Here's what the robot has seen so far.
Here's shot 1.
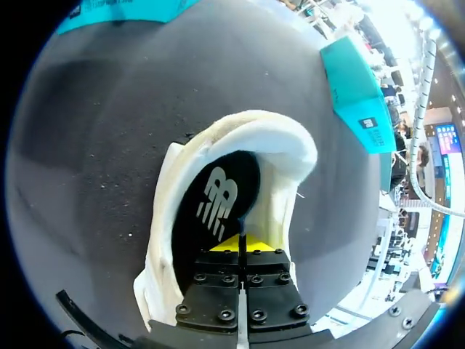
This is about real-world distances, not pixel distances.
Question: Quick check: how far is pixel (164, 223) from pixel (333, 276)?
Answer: 44.5 centimetres

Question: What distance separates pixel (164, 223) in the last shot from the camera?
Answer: 7.4 centimetres

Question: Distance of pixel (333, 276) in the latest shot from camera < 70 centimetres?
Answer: Yes

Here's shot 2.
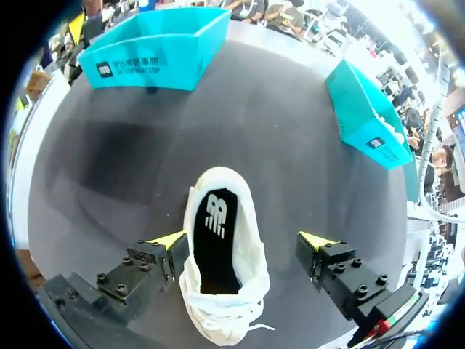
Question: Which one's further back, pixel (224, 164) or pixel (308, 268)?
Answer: Pixel (224, 164)

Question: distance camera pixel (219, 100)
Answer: 30.0 centimetres

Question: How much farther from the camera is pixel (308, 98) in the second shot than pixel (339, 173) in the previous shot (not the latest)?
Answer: 7.3 centimetres

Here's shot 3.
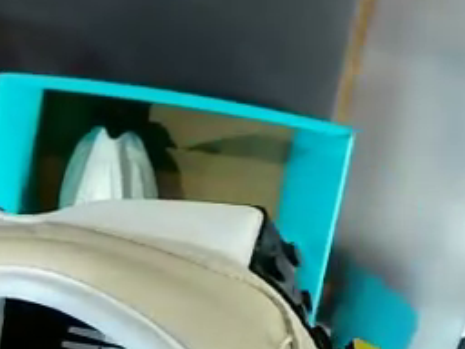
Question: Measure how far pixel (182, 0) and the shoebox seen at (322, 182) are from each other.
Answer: 25.1 centimetres

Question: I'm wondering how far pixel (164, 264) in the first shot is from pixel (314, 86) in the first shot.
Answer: 39.9 centimetres

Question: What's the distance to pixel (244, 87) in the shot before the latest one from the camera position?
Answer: 32.8 centimetres

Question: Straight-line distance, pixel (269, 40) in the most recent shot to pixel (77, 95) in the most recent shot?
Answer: 22.3 centimetres

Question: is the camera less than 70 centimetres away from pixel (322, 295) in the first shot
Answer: Yes

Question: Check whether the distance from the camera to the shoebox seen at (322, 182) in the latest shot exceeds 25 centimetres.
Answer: Yes

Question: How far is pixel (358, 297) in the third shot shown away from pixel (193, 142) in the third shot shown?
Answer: 84.5 centimetres

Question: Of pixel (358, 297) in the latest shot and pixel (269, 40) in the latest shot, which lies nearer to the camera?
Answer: Pixel (269, 40) in the latest shot

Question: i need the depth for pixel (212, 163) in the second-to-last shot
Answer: 26.3 centimetres

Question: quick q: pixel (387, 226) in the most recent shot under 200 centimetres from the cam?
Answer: Yes

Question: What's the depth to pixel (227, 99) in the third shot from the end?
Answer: 17.4 centimetres

